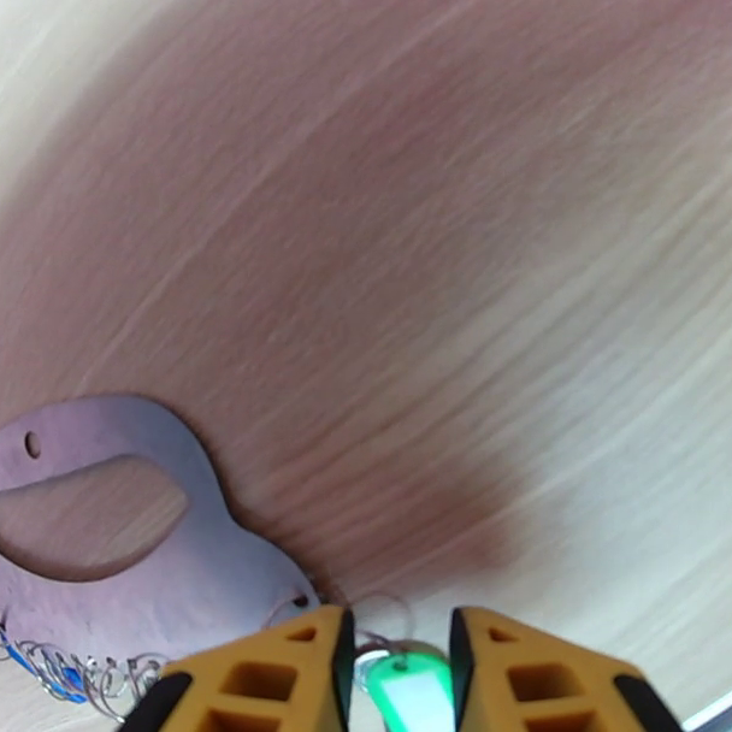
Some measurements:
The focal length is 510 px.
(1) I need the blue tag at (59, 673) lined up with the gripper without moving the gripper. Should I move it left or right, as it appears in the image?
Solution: right
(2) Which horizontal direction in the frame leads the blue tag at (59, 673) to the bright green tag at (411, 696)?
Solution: right
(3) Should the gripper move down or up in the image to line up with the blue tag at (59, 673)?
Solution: down
